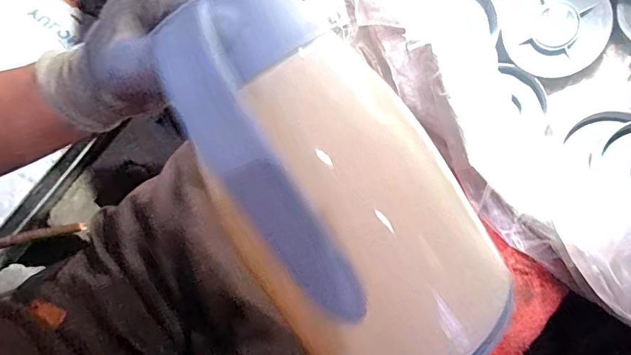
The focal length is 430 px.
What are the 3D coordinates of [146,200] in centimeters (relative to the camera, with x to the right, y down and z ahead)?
(-17.0, 2.3, 44.5)

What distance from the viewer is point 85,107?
0.901ft

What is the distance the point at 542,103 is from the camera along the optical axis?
597 mm

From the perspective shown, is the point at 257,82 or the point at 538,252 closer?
the point at 257,82

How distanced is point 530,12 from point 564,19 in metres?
0.046

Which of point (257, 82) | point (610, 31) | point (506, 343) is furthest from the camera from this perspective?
point (610, 31)

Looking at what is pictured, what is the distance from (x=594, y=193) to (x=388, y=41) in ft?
1.103

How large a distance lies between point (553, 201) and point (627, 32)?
24.3 cm

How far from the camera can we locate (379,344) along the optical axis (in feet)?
0.753

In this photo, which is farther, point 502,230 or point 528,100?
point 528,100

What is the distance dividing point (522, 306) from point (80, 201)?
0.695 meters

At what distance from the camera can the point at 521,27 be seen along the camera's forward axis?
59.3cm

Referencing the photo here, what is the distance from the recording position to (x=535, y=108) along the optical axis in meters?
0.606

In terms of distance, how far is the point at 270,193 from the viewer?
16.3 cm

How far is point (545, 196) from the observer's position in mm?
579

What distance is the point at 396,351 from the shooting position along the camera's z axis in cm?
22.7

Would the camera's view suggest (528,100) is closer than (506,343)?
No

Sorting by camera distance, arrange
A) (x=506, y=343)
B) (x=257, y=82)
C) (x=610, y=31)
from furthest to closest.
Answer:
(x=610, y=31) > (x=506, y=343) > (x=257, y=82)

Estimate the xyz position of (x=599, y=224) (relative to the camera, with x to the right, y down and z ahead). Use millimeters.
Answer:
(357, 60, 520)

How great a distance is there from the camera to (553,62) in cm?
58.5

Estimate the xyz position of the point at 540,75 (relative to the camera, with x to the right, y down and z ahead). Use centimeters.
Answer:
(31.7, -14.4, 59.0)

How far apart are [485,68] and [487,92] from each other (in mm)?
35

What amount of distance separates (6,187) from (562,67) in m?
0.909
